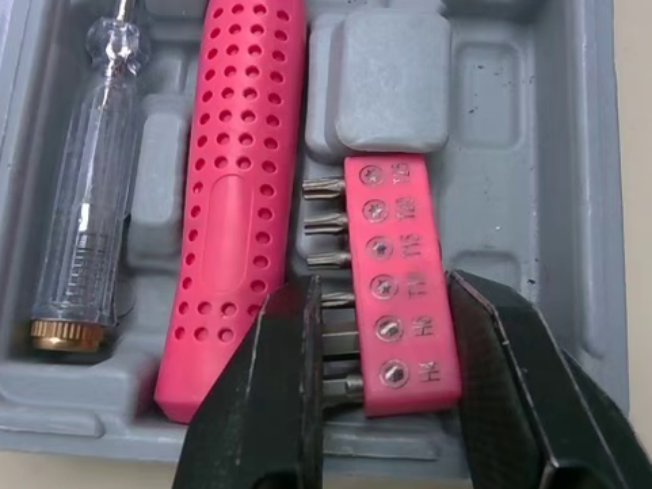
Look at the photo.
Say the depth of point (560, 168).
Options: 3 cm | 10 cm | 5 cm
10 cm

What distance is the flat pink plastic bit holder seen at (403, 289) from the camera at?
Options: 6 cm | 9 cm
9 cm

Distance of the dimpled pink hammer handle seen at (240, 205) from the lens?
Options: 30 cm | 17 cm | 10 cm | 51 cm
10 cm

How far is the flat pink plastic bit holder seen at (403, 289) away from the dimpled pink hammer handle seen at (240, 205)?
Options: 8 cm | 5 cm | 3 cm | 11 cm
3 cm

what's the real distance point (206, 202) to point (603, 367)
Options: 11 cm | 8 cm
8 cm

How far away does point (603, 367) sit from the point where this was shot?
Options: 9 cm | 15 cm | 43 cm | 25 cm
9 cm

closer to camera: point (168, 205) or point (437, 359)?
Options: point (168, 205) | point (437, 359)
point (437, 359)

